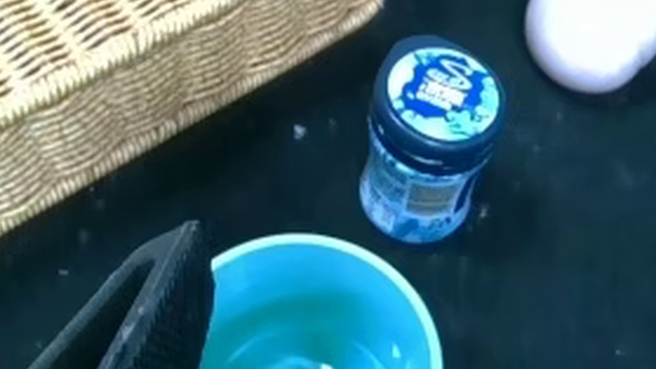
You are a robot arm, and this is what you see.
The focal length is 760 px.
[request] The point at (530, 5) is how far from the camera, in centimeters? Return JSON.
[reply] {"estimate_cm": 36.9}
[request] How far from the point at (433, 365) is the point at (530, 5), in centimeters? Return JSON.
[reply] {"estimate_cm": 22.4}
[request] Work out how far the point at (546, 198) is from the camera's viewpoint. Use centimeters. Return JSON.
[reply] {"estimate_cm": 34.2}
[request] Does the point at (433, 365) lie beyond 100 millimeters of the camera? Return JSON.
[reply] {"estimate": true}
